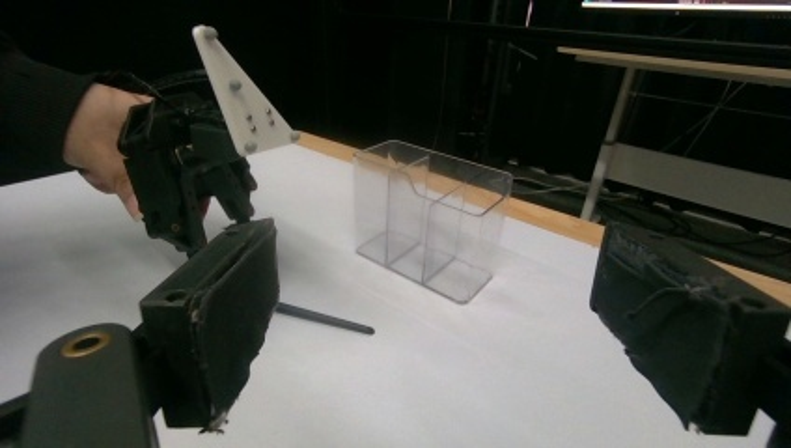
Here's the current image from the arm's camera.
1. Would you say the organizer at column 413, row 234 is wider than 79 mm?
yes
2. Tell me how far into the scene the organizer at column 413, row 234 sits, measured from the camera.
Estimated at 345 mm.
